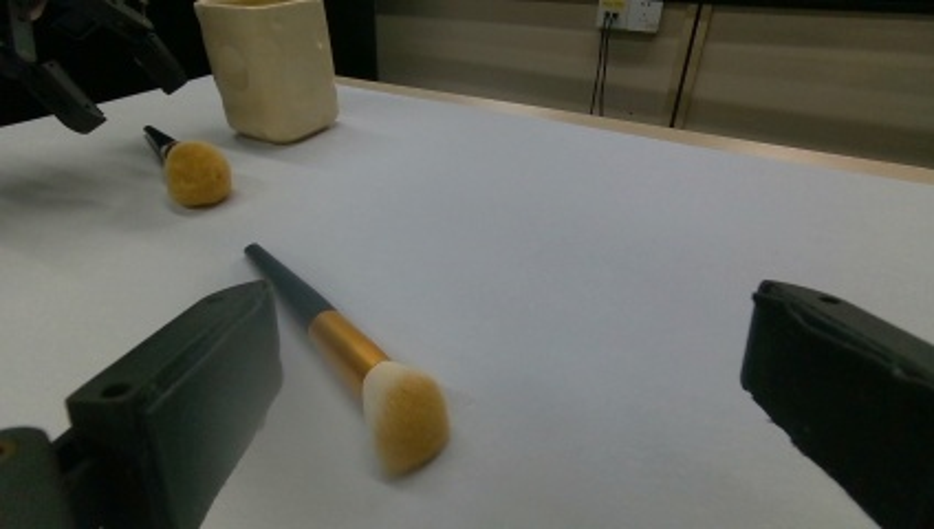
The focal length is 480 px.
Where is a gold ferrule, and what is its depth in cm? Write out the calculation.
Position in the image: (344, 347)
Edge pixels: (331, 362), (360, 333)
Span in pixels = √((360 - 331)² + (362 - 333)²) = 41 px
Real span ≈ 1.7 cm
Distance from the camera = focal length × real span / span in pixels = 480 × 1.7 / 41 = 19.9 cm
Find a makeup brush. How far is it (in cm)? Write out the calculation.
Position in the image: (197, 164)
Edge pixels: (165, 171), (216, 150)
Span in pixels = √((216 - 165)² + (171 - 150)²) = 55 px
Real span ≈ 3.4 cm
Distance from the camera = focal length × real span / span in pixels = 480 × 3.4 / 55 = 29.7 cm
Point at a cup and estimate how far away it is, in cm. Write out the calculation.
Position in the image: (267, 38)
Edge pixels: (214, 75), (330, 60)
Span in pixels = √((330 - 214)² + (75 - 60)²) = 117 px
Real span ≈ 9.6 cm
Distance from the camera = focal length × real span / span in pixels = 480 × 9.6 / 117 = 39.4 cm
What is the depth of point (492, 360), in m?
0.205
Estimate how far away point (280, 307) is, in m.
0.233
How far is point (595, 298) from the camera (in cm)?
23.8
